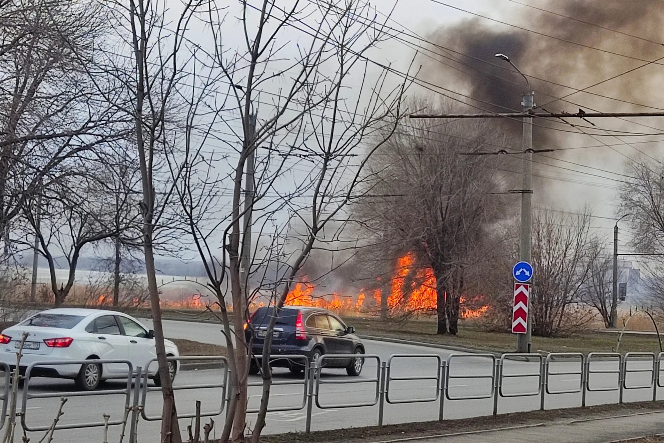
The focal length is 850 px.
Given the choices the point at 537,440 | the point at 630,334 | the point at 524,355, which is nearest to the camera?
the point at 537,440

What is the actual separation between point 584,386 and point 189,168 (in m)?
11.9

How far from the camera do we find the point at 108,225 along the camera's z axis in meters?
13.3

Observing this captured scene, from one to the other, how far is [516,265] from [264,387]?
1879 cm

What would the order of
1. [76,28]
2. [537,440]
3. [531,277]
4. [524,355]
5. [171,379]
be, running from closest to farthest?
[171,379] → [537,440] → [524,355] → [76,28] → [531,277]

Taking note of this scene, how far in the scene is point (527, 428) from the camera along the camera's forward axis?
12.3 meters

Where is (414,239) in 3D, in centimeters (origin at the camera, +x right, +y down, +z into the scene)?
(372, 83, 3841)

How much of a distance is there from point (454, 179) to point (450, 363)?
24.8 meters

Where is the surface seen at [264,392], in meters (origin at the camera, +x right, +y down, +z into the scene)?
(-0.44, 1.12, 5.57)

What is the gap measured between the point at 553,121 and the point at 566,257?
1167 cm

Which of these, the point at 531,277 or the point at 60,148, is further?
the point at 531,277

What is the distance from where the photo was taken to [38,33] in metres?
15.0

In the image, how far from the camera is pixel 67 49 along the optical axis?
1352 centimetres

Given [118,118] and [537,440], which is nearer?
[537,440]

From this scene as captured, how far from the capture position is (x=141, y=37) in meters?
5.72

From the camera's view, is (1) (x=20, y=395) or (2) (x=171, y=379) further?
(1) (x=20, y=395)

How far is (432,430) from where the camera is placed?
38.1 feet

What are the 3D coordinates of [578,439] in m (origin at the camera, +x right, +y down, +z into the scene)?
(3.29, 2.91, 11.34)

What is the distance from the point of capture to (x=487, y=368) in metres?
14.0

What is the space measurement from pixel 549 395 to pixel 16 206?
11.6 m

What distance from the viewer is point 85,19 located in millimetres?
17813

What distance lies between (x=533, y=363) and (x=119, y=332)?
7.71 meters

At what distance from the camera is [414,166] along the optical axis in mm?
39280
